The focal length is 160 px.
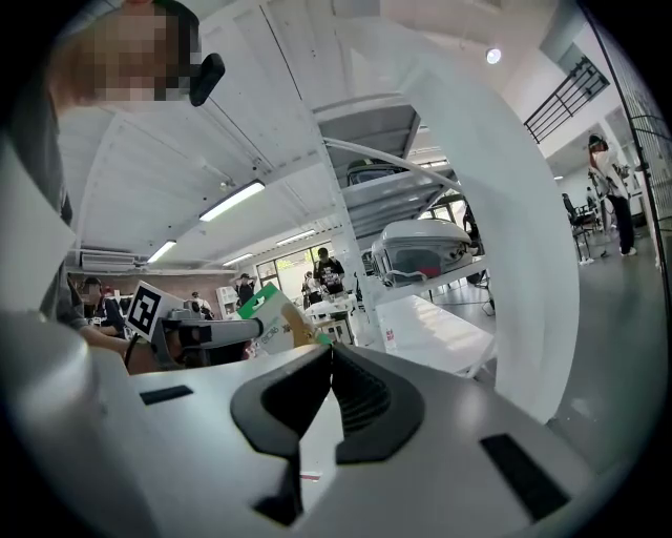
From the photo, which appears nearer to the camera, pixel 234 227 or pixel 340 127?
pixel 340 127

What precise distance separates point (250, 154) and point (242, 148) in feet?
0.522

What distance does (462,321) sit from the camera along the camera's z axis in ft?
2.854

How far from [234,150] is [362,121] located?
1779 millimetres

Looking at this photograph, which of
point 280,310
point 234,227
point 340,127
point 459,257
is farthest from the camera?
point 234,227

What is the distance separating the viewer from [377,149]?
926 mm

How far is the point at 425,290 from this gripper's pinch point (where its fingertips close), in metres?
0.510

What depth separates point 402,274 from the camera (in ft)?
1.742

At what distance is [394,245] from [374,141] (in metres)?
0.761

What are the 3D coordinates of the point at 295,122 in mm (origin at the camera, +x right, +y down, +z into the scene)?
(-476, -1672, 1427)

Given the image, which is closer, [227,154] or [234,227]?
[227,154]

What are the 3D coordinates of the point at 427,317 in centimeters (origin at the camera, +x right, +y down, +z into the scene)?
(73.1, 41.2, 113.5)

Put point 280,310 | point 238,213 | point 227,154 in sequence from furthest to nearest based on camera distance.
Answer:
point 238,213
point 227,154
point 280,310

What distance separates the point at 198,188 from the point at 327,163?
2.513 metres

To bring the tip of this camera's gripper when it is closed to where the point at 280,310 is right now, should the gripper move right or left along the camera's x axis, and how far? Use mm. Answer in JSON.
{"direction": "left", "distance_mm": 69}

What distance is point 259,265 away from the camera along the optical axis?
4176 millimetres

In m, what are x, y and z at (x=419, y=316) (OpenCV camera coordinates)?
(0.698, 0.424, 1.212)

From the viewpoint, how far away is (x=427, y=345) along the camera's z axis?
2.563 feet

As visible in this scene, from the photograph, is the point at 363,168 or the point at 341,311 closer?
the point at 363,168

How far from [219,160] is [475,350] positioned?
116.58 inches

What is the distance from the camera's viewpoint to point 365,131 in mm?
743

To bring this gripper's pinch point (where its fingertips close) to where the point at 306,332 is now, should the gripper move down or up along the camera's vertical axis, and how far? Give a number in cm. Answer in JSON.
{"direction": "down", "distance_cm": 3.5}

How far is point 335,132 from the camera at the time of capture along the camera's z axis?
0.711m

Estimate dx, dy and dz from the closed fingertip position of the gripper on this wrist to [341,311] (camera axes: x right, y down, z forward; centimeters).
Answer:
(8.4, 62.5, 222.0)

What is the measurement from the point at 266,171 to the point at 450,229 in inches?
99.99

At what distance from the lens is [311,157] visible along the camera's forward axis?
2043mm

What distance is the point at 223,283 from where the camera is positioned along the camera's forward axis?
4138 millimetres
